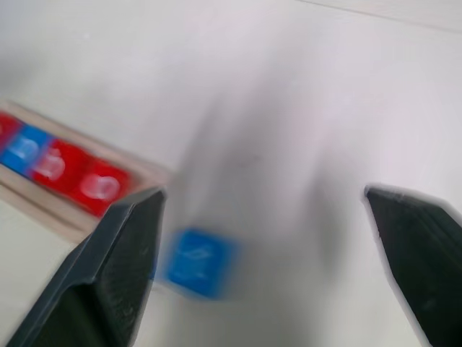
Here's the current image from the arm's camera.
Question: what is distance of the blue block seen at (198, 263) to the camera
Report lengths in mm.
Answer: approximately 141 mm

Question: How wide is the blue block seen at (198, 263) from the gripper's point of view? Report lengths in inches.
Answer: approximately 1.2 in

